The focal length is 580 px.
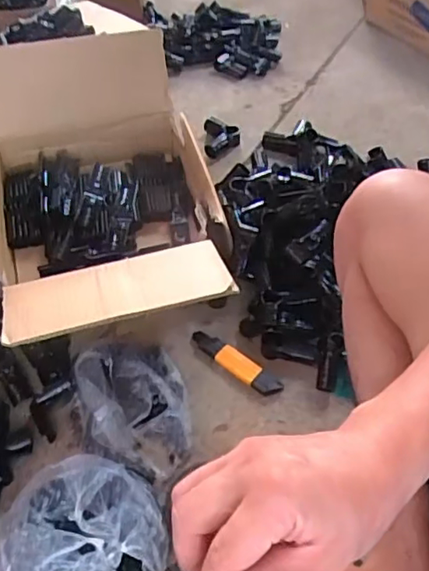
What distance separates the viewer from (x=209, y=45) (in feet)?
4.622

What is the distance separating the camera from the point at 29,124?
1008 millimetres

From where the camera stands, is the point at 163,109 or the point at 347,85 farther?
the point at 347,85

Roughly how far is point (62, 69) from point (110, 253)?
0.326m

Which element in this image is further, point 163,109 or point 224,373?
point 163,109

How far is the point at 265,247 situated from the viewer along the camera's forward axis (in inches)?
34.58

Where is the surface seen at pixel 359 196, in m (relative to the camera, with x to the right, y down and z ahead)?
(0.140, -0.086, 0.566)

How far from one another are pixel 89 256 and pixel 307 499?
693mm

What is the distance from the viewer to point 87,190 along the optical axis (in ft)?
3.247

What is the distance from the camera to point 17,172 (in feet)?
3.422

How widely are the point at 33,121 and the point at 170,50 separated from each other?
0.531m

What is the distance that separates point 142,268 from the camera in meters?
0.808

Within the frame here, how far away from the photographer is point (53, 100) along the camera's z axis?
1000 mm

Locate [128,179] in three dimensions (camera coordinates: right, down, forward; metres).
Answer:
(-0.153, -0.189, 1.026)

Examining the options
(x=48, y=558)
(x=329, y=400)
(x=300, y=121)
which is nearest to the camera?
(x=48, y=558)

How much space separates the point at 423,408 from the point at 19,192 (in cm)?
80.0

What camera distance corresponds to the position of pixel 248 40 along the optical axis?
1.392m

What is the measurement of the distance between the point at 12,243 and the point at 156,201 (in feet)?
0.823

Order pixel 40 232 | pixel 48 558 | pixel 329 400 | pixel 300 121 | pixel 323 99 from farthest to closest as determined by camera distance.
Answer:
pixel 323 99
pixel 300 121
pixel 40 232
pixel 329 400
pixel 48 558

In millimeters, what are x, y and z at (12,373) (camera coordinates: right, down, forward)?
(-301, 132, 858)

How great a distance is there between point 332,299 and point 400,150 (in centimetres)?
43.4

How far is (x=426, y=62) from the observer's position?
52.06 inches
